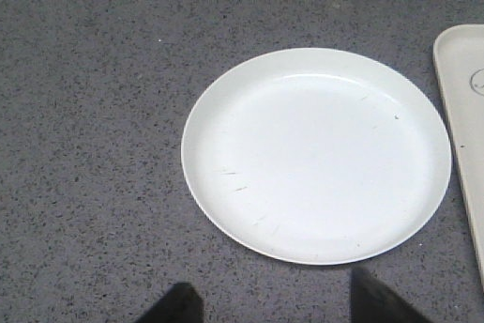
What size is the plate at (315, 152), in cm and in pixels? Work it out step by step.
Actual span ≈ 18.3 cm
Opposite edges: (181, 156), (450, 156)
Span in pixels = 450 - 181 = 269 px
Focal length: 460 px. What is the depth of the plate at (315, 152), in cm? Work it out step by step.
Distance = focal length * actual span / span in pixels = 460 * 18.3 / 269 = 31.3 cm
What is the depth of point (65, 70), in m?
0.38
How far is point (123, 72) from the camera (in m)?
0.38
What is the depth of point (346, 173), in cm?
32.8
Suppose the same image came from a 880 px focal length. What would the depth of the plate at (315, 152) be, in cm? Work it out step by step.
Distance = focal length * actual span / span in pixels = 880 * 18.3 / 269 = 59.9 cm
